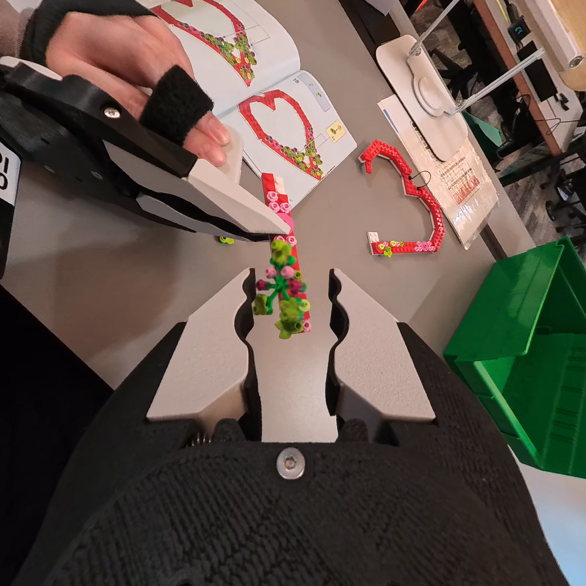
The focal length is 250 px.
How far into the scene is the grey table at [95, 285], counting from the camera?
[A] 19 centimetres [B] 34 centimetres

[A]

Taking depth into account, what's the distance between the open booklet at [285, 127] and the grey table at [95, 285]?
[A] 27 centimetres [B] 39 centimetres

[A]

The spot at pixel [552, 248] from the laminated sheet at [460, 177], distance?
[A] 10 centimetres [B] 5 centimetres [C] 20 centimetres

[C]

